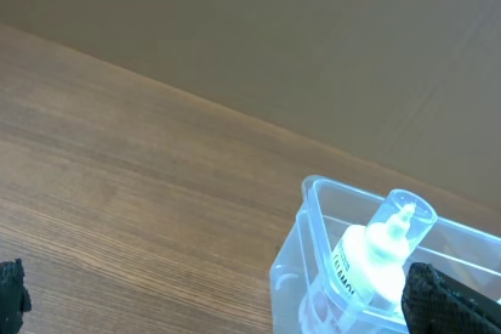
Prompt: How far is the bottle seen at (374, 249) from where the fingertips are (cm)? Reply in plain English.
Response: From the end effector fingertips to the bottle seen at (374, 249) it is 18 centimetres.

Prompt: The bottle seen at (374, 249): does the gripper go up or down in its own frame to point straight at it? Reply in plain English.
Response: In gripper coordinates, the vertical direction toward the bottle seen at (374, 249) is down.

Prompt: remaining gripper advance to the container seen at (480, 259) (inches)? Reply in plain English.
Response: Moving straight along its axis, the tool tip reaches the level of the container seen at (480, 259) after 7 inches.

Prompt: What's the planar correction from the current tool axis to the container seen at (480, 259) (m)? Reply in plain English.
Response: To center the container seen at (480, 259) on the tool axis, the gripper moves 0.22 metres right and 0.16 metres down.

